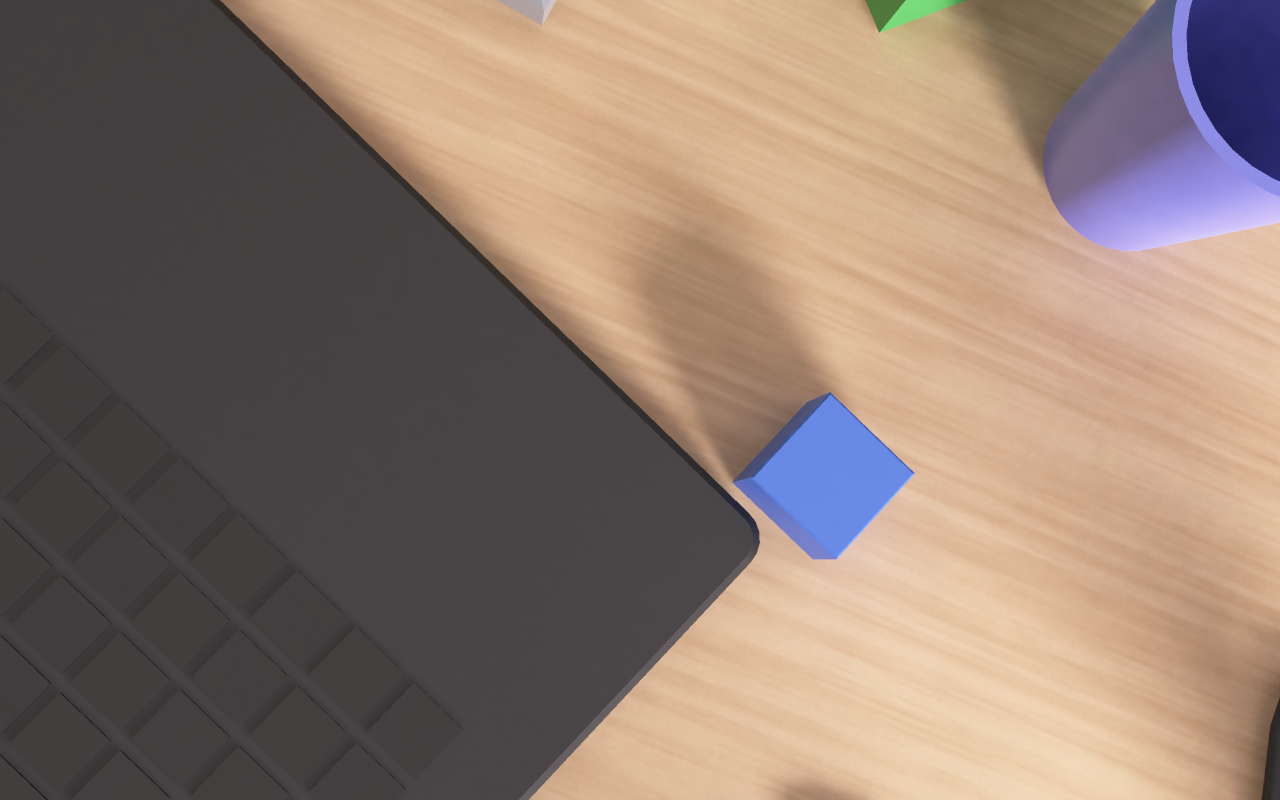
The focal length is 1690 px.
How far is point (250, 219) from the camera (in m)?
0.41
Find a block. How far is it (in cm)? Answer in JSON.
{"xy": [823, 477], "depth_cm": 40.0}
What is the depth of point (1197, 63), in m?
0.42
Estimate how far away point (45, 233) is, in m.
0.40
